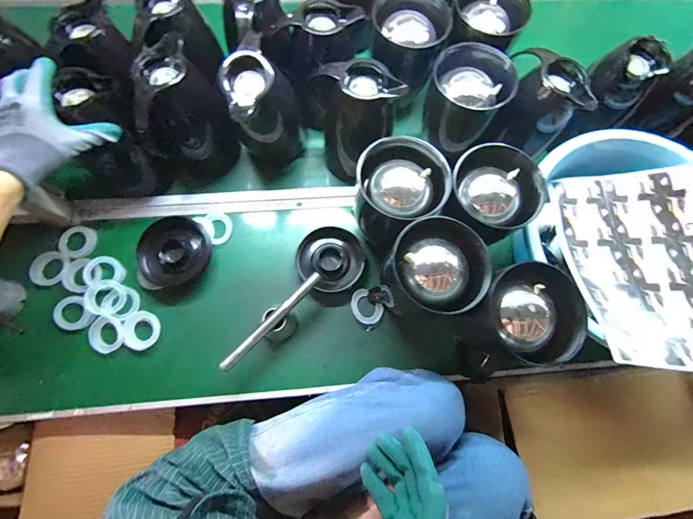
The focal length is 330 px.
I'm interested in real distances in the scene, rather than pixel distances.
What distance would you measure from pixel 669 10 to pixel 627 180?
0.530 m

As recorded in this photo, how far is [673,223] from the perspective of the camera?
0.551 meters

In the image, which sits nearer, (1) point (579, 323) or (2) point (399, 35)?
(1) point (579, 323)

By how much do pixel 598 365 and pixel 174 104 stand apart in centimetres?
86.3

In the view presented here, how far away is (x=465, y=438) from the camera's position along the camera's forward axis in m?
0.457

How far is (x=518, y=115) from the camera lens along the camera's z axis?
580 millimetres

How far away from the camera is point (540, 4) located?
0.867 meters

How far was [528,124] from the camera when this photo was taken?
22.72 inches

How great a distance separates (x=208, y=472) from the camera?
44.5 centimetres

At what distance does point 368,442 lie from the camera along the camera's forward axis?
414 millimetres

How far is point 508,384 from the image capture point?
0.548 meters

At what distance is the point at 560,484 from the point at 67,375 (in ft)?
2.631

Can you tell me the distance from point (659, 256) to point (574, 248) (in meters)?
0.124

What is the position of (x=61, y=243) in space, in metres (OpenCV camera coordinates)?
(-0.507, -0.029, 0.588)

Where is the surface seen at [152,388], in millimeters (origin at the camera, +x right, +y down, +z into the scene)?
(-323, 215, 549)

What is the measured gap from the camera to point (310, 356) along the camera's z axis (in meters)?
0.568

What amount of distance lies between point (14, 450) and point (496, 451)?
0.786 metres

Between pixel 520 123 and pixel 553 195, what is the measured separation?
14.4 cm

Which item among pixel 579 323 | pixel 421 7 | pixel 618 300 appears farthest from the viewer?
pixel 421 7

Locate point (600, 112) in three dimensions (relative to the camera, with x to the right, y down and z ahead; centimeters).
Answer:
(45.5, -26.4, 59.2)

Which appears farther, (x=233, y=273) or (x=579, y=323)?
(x=233, y=273)

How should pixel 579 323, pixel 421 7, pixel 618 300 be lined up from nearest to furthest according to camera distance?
pixel 579 323 < pixel 618 300 < pixel 421 7

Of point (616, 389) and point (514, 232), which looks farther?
point (616, 389)
